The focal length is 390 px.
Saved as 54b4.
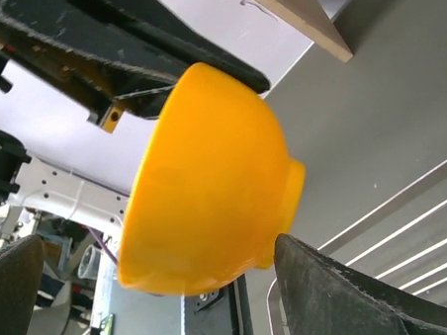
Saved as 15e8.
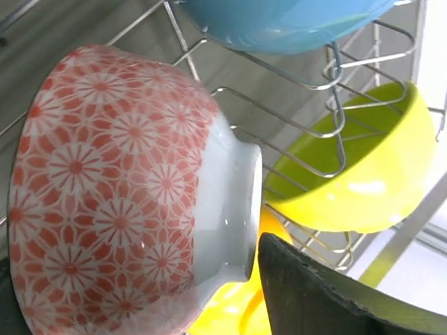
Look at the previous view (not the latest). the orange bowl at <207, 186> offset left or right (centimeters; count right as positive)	1.8
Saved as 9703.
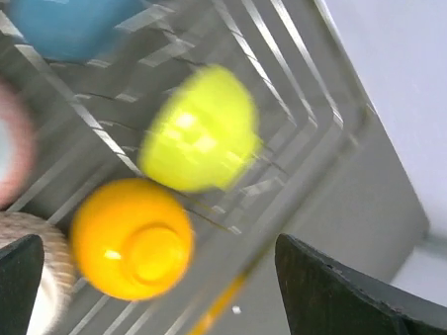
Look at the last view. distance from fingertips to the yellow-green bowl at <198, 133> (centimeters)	15.3
